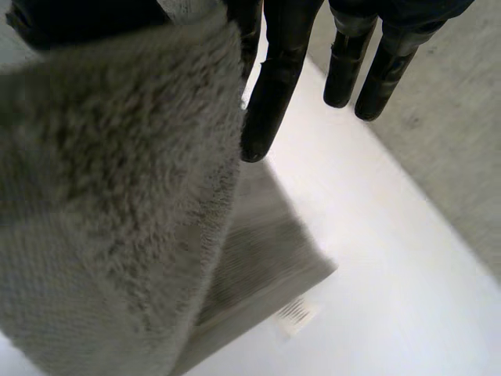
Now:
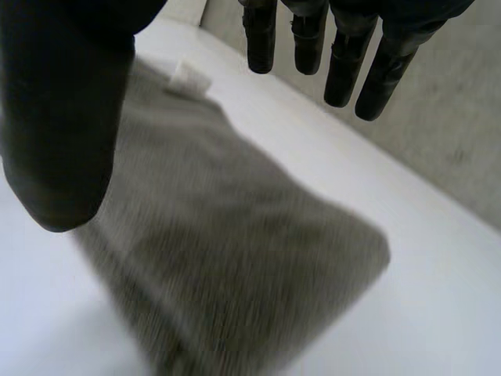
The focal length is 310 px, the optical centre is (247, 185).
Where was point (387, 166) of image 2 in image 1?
[344, 120]
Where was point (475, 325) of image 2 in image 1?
[351, 265]
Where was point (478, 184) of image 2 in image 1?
[423, 151]
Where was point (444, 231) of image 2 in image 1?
[369, 188]
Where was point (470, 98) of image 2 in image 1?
[437, 64]
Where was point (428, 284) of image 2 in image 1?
[323, 227]
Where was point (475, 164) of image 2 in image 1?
[425, 132]
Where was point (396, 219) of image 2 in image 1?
[322, 169]
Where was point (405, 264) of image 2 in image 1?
[308, 207]
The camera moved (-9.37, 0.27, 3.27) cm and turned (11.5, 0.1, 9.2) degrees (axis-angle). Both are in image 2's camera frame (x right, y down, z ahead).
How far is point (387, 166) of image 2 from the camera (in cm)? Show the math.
Match in image 1: (344, 120)
Lens distortion: small
Corrected for the turn = (344, 120) rotated by (-11.5, -0.1, -9.2) degrees = (334, 169)
Disparity in x = 334 - 387 = -53 px
Pixels from centre = 334 - 247 = 87 px
Depth = (focal length * move right - pixels from centre * move ahead) / disparity = (310 * (-9.37) - 87 * 3.27) / (-53) = (-2904.7 - 284.49) / (-53) = -3189.19 / (-53) = 60.2 cm
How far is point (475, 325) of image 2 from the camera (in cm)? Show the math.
Match in image 1: (351, 265)
Lens distortion: small
Corrected for the turn = (351, 265) rotated by (-11.5, -0.1, -9.2) degrees = (375, 316)
Disparity in x = 375 - 475 = -100 px
Pixels from centre = 375 - 247 = 128 px
Depth = (focal length * move right - pixels from centre * move ahead) / disparity = (310 * (-9.37) - 128 * 3.27) / (-100) = (-2904.7 - 418.56) / (-100) = -3323.26 / (-100) = 33.2 cm
